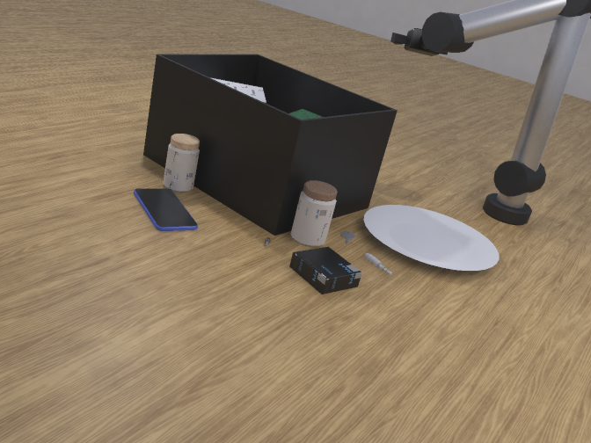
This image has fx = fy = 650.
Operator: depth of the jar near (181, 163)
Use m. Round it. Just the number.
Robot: 1.2
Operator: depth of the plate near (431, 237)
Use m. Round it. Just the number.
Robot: 1.3
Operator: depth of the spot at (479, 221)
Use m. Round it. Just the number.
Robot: 1.5
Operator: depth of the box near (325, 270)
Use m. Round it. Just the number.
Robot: 1.0
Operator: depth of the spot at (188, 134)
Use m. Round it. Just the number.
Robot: 1.3
